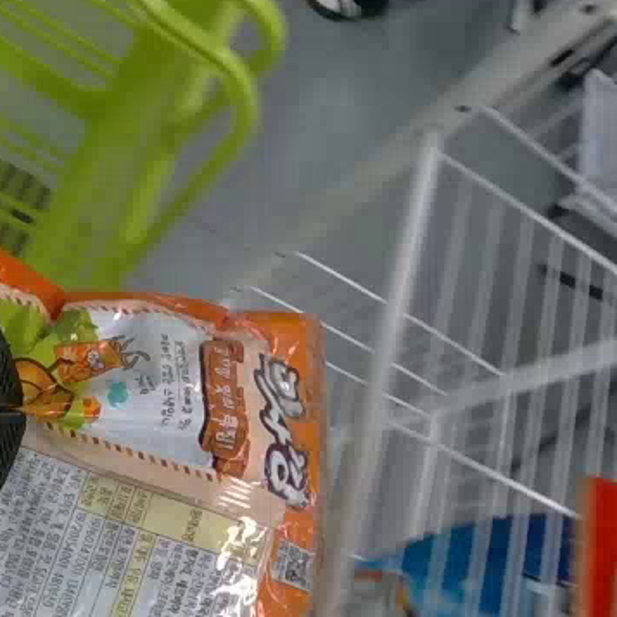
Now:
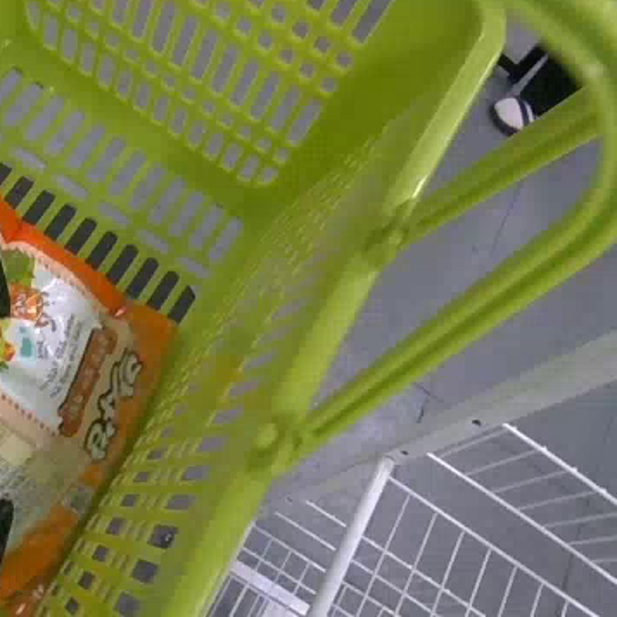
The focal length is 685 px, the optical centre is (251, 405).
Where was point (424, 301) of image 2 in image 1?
[263, 182]
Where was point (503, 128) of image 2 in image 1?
[320, 9]
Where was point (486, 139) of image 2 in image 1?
[305, 21]
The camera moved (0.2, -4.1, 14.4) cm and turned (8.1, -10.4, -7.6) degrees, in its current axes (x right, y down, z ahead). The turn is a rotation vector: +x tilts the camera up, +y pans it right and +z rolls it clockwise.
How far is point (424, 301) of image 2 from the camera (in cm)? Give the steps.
Same point in image 1: (263, 182)
Lens distortion: small
Without the rotation = (263, 182) rotated by (-8.1, 10.4, 7.6) degrees = (409, 293)
Disparity in x = 409 - 424 = -15 px
Pixels from centre = 409 - 251 = 158 px
Depth = (focal length * move right - pixels from centre * move ahead) / disparity = (685 * 0.2 - 158 * 14.4) / (-15) = (137 - 2275.2) / (-15) = -2138.2 / (-15) = 142.5 cm
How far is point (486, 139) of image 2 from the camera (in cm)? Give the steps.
Same point in image 1: (305, 21)
Lens distortion: too large to triangulate
Depth by eye ≈ 159.0 cm
